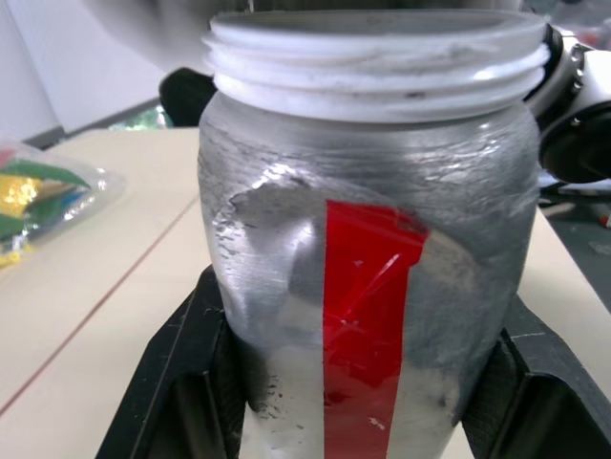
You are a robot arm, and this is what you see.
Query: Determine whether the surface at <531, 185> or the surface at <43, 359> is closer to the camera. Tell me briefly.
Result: The surface at <531, 185> is closer.
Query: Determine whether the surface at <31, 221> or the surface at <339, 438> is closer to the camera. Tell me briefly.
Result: The surface at <339, 438> is closer.
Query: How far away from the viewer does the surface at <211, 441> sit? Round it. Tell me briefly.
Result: 0.06 m, roughly.
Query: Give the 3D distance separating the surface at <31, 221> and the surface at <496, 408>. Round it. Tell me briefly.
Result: That's roughly 0.39 m.
